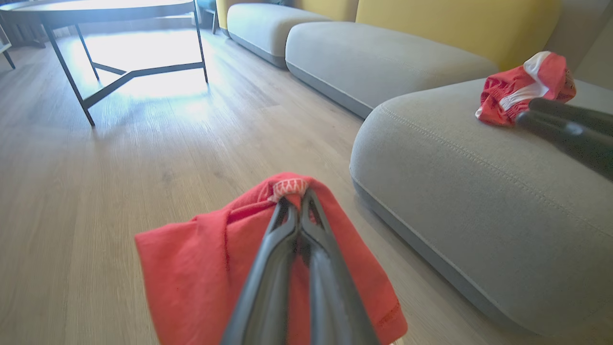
**Question:** For this image, determine the depth of point [82, 312].
**Answer:** Seen from the camera, point [82, 312] lies at a depth of 47.1 cm.

**Question:** Depth check: is point [56, 207] in front of point [279, 43] from the camera's point of view? Reply YES or NO.
**Answer:** YES

**Question:** what's the gap in depth from point [391, 212] to point [227, 33]
**Answer:** The camera's distance to point [227, 33] is greater than its distance to point [391, 212] by 182.4 cm.

**Question:** Give me the range from the camera to point [337, 23].
**Answer:** From the lens, point [337, 23] is about 146.9 cm away.

**Question:** What depth does the camera see point [90, 219] at?
**Answer:** The distance between the lens and point [90, 219] is 65.0 cm.

